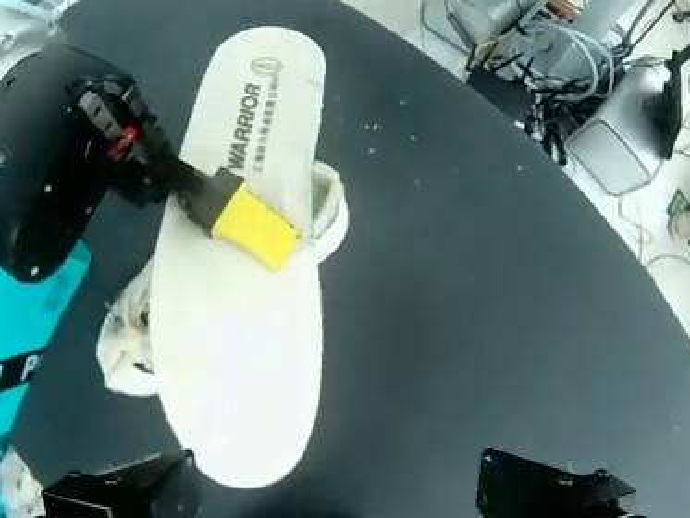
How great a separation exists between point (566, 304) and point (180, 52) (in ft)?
1.574

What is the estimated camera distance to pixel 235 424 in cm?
16.2

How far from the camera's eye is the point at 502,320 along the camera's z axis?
32.2cm

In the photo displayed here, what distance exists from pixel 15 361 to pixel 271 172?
0.367 m

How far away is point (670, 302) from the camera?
1.002m

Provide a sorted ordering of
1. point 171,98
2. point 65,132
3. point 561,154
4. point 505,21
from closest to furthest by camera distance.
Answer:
1. point 65,132
2. point 171,98
3. point 505,21
4. point 561,154

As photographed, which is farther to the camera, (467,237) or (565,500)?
(467,237)

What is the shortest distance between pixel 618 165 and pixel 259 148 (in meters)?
1.028

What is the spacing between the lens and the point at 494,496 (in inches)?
3.33

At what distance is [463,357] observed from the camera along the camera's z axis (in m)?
0.320

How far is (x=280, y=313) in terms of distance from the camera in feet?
0.587

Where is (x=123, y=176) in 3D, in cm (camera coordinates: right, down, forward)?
(-10.0, -4.1, 15.6)

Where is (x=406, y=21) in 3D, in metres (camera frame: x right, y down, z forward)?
(0.208, -0.832, 1.161)

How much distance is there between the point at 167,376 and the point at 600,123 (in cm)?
104.6

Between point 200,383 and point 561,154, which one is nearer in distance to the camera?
point 200,383

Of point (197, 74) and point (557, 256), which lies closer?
point (557, 256)

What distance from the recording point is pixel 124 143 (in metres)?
0.149

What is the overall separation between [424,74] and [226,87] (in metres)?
0.235

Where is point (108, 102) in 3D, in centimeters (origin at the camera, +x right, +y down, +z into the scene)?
(-9.1, -6.5, 12.5)

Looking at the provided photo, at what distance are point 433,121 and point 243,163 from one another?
0.224 m

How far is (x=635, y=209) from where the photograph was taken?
1.037 metres

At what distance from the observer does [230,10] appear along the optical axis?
378 mm

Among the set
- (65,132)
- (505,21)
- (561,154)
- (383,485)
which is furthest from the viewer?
(561,154)
